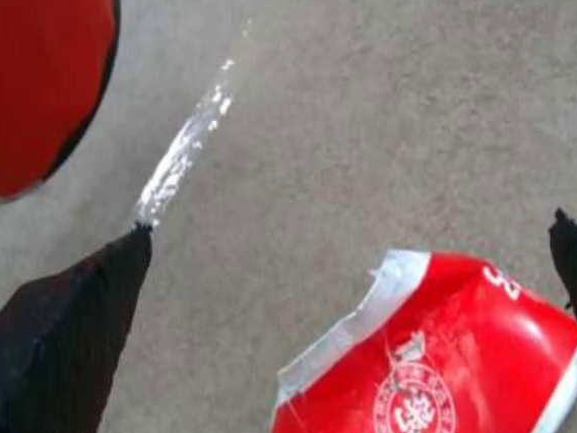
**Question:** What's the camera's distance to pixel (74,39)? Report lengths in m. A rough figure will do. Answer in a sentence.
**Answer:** Pixel (74,39) is at a depth of 0.31 meters.

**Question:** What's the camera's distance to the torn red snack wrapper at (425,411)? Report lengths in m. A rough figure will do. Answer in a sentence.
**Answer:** The torn red snack wrapper at (425,411) is at a depth of 0.22 meters.

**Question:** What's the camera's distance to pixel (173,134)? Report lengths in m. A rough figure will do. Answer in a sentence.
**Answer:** Pixel (173,134) is at a depth of 0.47 meters.

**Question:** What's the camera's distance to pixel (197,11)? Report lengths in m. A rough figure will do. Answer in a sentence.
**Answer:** Pixel (197,11) is at a depth of 0.57 meters.

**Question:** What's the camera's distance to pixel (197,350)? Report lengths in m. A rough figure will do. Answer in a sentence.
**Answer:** Pixel (197,350) is at a depth of 0.33 meters.

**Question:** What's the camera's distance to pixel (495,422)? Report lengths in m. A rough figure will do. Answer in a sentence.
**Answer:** Pixel (495,422) is at a depth of 0.21 meters.

